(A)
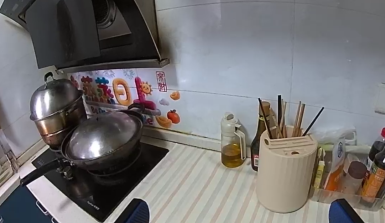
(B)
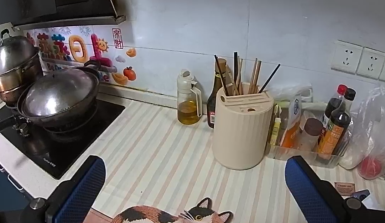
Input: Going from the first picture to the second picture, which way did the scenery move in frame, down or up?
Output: up
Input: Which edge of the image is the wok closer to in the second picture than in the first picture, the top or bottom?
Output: top
